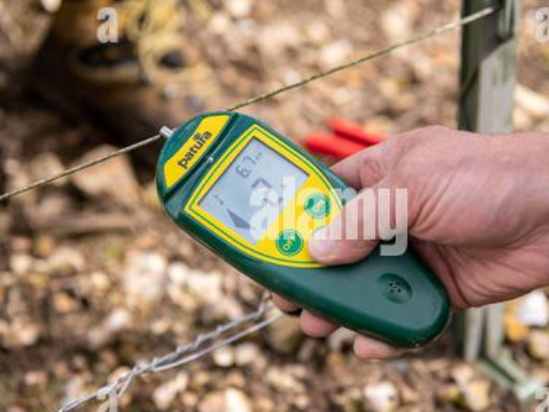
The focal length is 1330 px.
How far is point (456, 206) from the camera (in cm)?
66.5
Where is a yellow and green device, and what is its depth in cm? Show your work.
Pixel: (279, 227)
Edge pixels: (162, 130), (437, 335)
Apparent size = √((437 - 162)² + (335 - 130)²) = 343 px
True size ≈ 17.4 cm
Distance = focal length × true size / apparent size = 1330 × 17.4 / 343 = 67.5 cm
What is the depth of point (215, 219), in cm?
67.6
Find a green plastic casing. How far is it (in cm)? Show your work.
Pixel: (329, 288)
Edge pixels: (159, 154), (437, 335)
Apparent size = √((437 - 159)² + (335 - 154)²) = 332 px
True size ≈ 16.7 cm
Distance = focal length × true size / apparent size = 1330 × 16.7 / 332 = 66.9 cm
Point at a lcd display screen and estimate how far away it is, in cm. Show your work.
Pixel: (253, 190)
Edge pixels: (222, 222), (283, 158)
Apparent size = √((283 - 222)² + (222 - 158)²) = 88 px
True size ≈ 4.6 cm
Distance = focal length × true size / apparent size = 1330 × 4.6 / 88 = 69.5 cm
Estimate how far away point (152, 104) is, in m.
0.961
